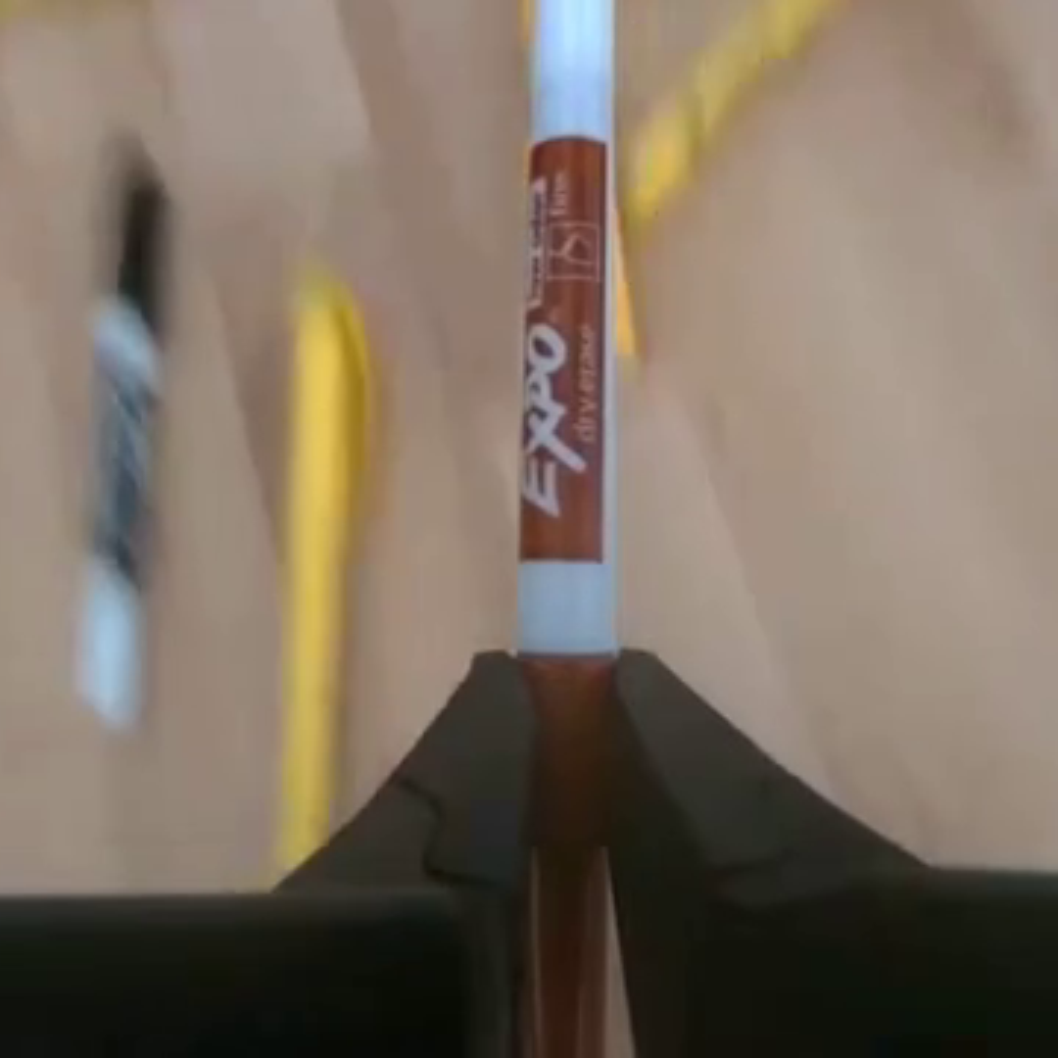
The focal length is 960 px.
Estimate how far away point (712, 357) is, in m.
0.207
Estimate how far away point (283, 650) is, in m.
0.204
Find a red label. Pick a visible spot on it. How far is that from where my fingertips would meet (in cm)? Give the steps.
Where the fingertips would meet: at (552, 695), depth ~ 10.9 cm
Red label: at (565, 321), depth ~ 10.7 cm
Ahead = object depth - fingertip depth = 10.7 - 10.9 = -0.2 cm
Right of the fingertips ~ 0.1 cm
Down from the fingertips ~ -4.2 cm
Distance = sqrt(ahead**2 + right**2 + down**2) = sqrt((-0.2)**2 + 0.1**2 + (-4.2)**2) = 4.2 cm
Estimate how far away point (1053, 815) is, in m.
0.171
